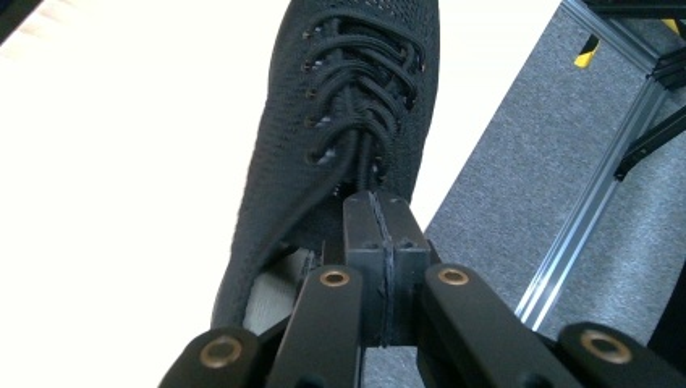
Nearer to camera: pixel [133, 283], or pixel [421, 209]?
Pixel [133, 283].
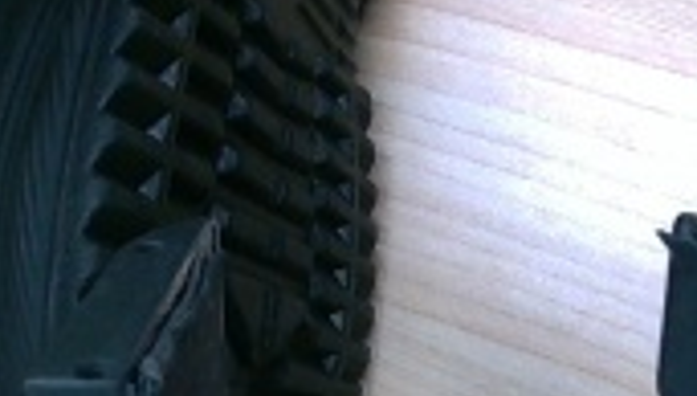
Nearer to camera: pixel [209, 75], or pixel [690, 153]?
Pixel [209, 75].
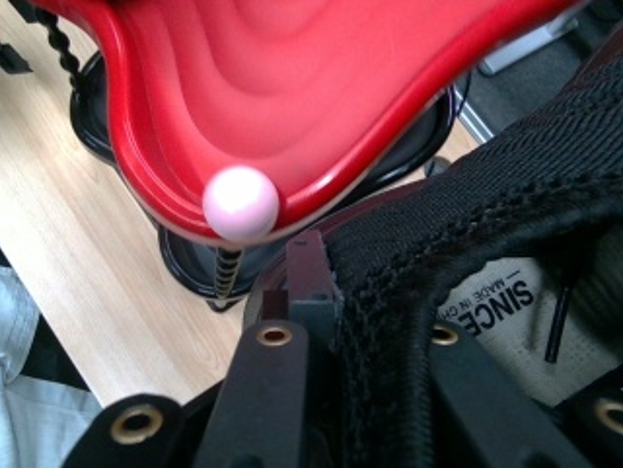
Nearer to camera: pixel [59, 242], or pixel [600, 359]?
Pixel [600, 359].
